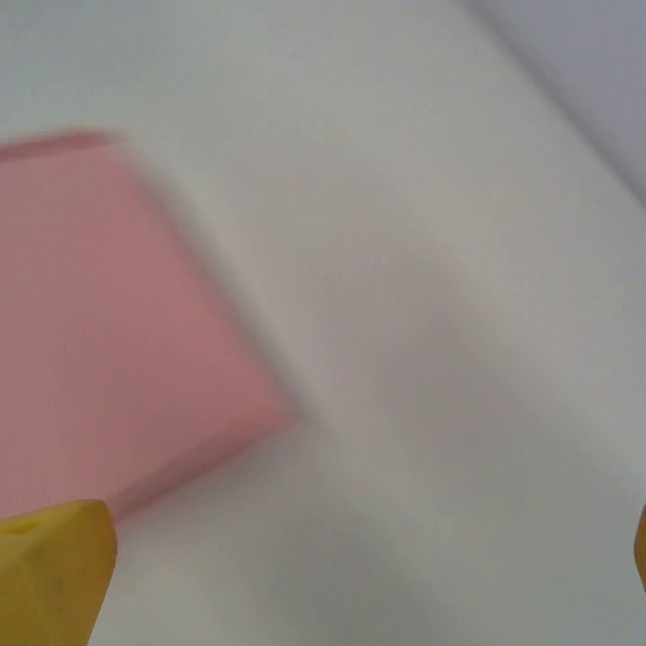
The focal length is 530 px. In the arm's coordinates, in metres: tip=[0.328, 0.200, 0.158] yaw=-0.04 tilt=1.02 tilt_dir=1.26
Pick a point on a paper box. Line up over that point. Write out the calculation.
Paper box: pixel (84, 316)
Spot straight below the gripper: (240, 572)
Gap right in the picture: about -0.080 m
Gap up in the picture: about 0.099 m
Picture right, in the arm's axes = (cos(yaw), sin(yaw)) = (cos(-0.04), sin(-0.04)) = (0.999, -0.040)
Picture up, in the arm's axes = (-sin(yaw), cos(yaw)) = (0.040, 0.999)
Move = gap right * picture right + gap up * picture up = -0.080 * (0.999, -0.040) + 0.099 * (0.040, 0.999) = (-0.076, 0.102) m
Target = tip + move = (0.328, 0.200) + (-0.076, 0.102) = (0.252, 0.302) m
Length of the move = sqrt((-0.076)^2 + 0.102^2) = 0.127 m
Lined up to begin with (within 0.02 m)? 0.127 >= 0.02, so no
